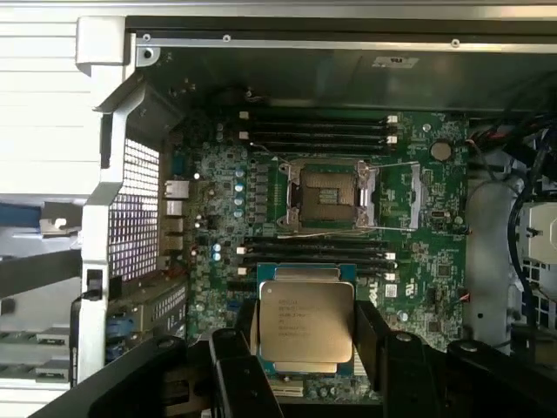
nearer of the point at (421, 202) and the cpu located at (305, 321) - the cpu located at (305, 321)
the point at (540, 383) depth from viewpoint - 7.8 centimetres
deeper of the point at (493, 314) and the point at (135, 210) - the point at (493, 314)
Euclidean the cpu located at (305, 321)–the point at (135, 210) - 18.9 centimetres
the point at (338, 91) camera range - 31.4 centimetres
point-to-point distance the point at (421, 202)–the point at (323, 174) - 10.3 centimetres
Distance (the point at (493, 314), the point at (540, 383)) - 34.1 centimetres
